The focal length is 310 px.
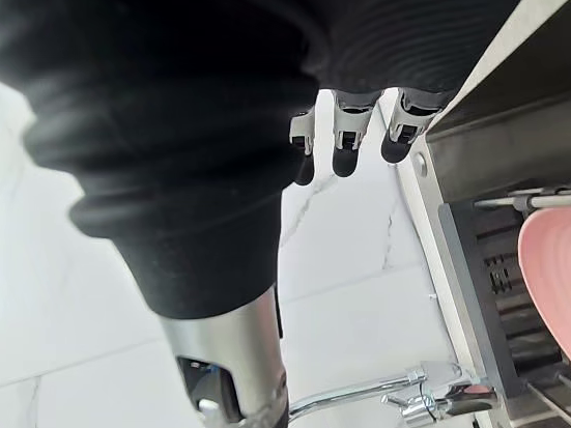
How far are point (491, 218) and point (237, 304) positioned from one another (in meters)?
0.316

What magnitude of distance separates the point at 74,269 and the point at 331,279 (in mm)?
410

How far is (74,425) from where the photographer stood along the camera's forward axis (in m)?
0.476

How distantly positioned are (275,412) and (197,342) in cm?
2.8

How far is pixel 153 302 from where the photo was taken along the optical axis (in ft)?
0.235

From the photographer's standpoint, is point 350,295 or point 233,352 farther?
point 350,295

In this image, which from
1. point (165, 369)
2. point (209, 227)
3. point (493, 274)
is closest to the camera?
point (209, 227)

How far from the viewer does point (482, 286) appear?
0.309m

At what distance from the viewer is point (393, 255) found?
47.4 cm

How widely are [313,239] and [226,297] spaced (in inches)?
16.58

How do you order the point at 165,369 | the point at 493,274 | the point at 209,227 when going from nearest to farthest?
the point at 209,227
the point at 493,274
the point at 165,369

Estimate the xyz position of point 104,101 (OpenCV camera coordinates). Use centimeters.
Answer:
(-2.8, -1.7, 4.9)

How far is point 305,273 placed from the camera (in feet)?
1.590

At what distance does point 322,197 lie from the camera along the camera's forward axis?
1.584ft

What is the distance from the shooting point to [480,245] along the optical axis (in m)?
0.308

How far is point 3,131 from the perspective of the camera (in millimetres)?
509

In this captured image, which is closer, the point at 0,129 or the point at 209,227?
the point at 209,227

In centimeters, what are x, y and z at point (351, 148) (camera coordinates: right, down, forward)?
(3.8, -3.7, 18.5)

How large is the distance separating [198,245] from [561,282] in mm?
272

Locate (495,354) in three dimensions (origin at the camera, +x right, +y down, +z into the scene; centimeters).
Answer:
(21.0, 14.1, 30.5)

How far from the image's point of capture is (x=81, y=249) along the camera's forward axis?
49.2 cm

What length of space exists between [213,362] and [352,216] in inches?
16.83

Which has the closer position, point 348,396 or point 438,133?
point 438,133
